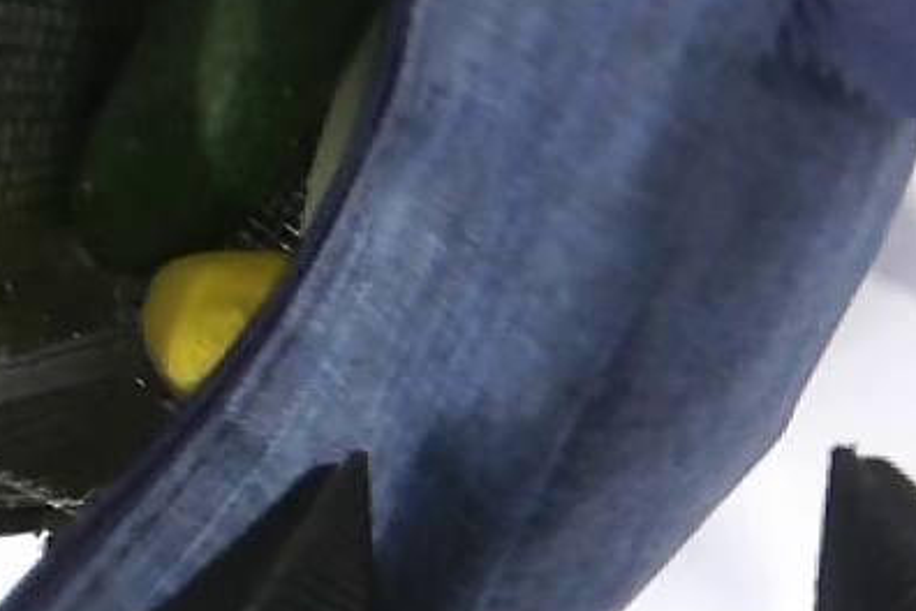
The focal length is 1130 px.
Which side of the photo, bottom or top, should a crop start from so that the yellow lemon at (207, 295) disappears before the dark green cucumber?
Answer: bottom
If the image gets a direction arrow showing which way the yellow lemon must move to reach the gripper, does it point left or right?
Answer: right
